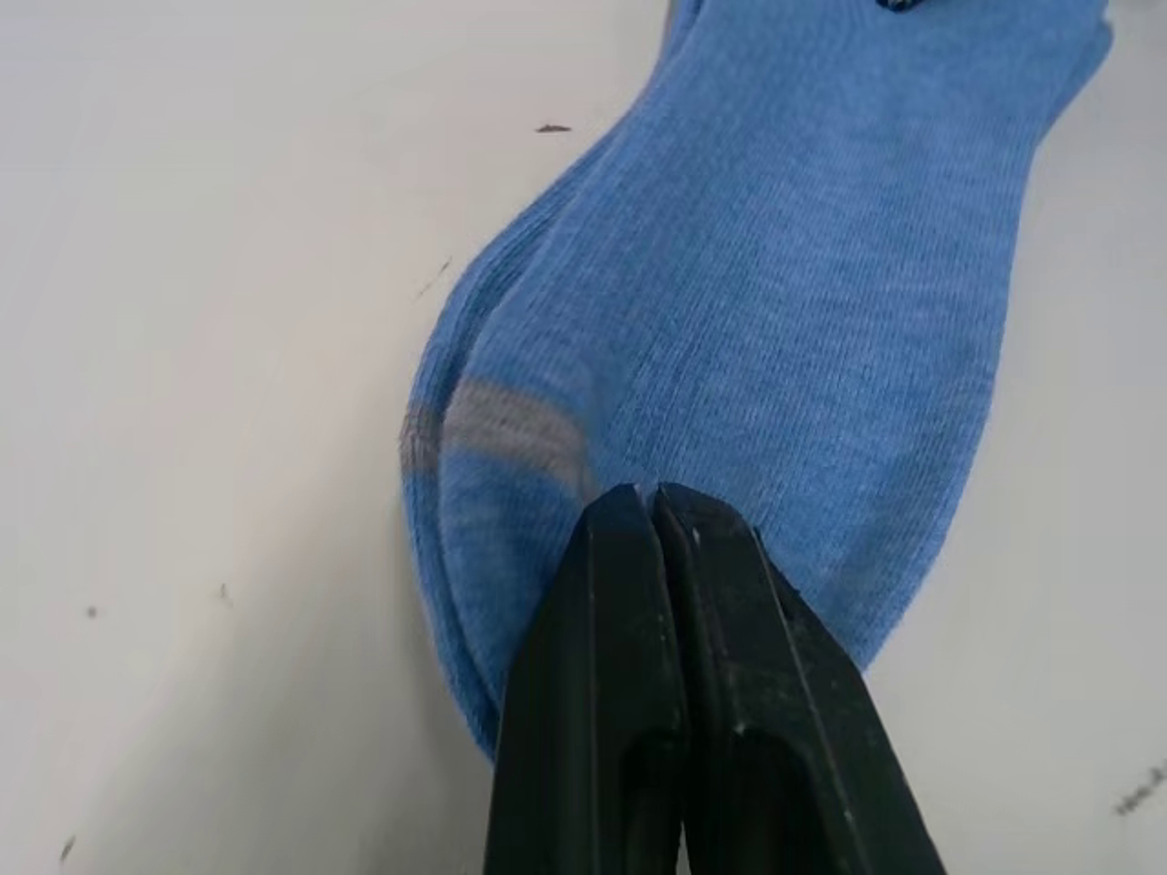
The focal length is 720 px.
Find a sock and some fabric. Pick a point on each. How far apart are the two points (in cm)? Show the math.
Sock: pixel (504, 259), depth ≈ 11.3 cm
Fabric: pixel (748, 310), depth ≈ 11.8 cm
Difference across the image ≈ 4.0 cm
Depth difference = 11.8 - 11.3 = 0.5 cm
Straight-line distance = √(difference across the image² + depth difference²) = √(4.0² + 0.5²) = 4.0 cm
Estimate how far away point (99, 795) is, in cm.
10.1
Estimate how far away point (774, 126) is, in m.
0.136
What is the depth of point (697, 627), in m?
0.064
